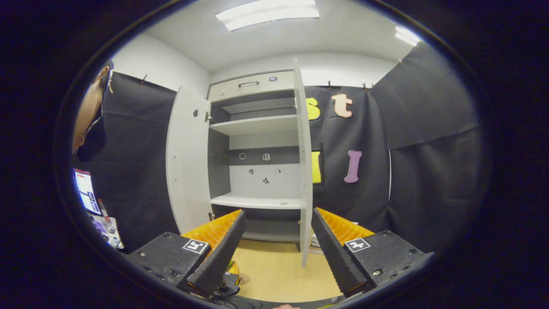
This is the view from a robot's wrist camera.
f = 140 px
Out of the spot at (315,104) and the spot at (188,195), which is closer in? Looks like the spot at (188,195).
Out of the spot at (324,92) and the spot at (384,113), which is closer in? Looks like the spot at (384,113).
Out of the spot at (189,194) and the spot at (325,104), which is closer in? Looks like the spot at (189,194).
